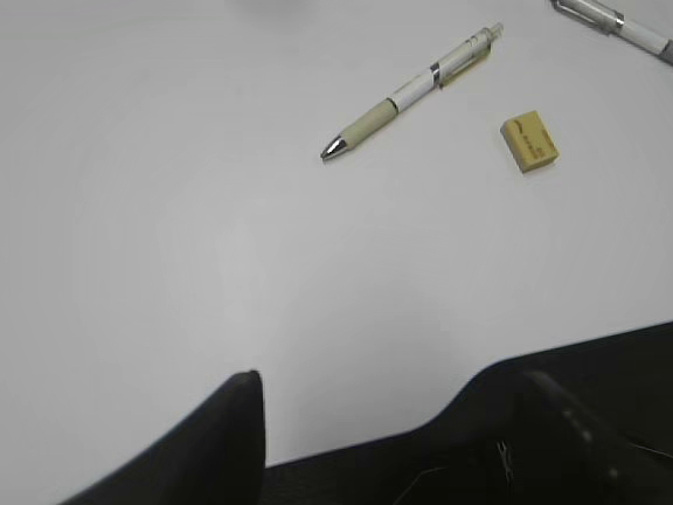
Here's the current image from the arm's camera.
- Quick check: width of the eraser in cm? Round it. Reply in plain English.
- The eraser: about 2 centimeters.
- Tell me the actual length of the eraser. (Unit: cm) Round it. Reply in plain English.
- 3 centimeters, roughly.
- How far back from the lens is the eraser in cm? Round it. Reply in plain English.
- That's 34 centimeters.
